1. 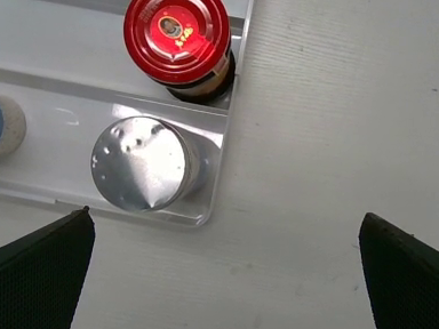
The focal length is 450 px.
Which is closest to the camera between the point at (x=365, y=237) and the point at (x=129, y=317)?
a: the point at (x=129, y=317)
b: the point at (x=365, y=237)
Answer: b
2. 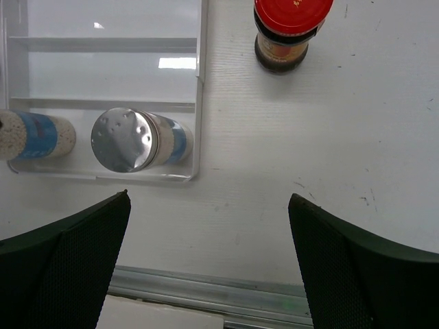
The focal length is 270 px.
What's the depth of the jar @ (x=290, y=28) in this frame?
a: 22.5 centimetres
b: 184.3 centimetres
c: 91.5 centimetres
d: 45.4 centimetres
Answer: a
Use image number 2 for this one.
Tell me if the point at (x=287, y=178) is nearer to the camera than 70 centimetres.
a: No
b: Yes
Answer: b
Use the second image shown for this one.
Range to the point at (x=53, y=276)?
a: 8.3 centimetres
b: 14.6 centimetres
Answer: a
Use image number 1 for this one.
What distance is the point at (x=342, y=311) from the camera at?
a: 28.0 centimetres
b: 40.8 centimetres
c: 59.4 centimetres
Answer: b
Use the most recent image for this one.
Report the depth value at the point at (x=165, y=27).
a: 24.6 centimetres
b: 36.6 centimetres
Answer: b
